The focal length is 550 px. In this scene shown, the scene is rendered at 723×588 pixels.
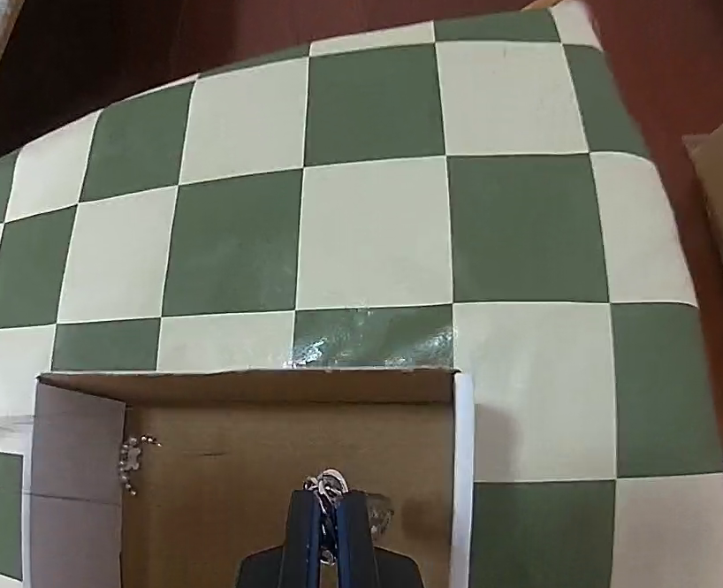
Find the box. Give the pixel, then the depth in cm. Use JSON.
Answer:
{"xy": [243, 529], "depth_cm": 24.0}

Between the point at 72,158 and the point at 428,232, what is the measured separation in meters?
0.251

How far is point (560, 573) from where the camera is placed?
0.209m

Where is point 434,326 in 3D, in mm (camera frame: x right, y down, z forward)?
(34, 15, 254)

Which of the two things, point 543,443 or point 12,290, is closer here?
point 543,443

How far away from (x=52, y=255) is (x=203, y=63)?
29.96 inches

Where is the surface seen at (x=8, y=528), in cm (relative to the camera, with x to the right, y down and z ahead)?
(-22.0, 14.0, 26.4)

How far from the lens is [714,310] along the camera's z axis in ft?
2.131

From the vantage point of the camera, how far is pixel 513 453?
0.230m

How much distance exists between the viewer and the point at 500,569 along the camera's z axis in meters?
0.215

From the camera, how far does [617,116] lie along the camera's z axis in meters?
0.270

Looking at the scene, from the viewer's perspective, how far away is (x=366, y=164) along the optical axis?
0.940 ft

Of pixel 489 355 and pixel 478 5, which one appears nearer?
pixel 489 355

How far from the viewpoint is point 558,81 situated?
0.282m

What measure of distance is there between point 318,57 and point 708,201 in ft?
1.838

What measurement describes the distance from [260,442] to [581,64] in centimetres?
27.6

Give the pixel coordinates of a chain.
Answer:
(329, 486)

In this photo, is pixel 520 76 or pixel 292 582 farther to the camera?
pixel 520 76

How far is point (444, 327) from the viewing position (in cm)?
25.3
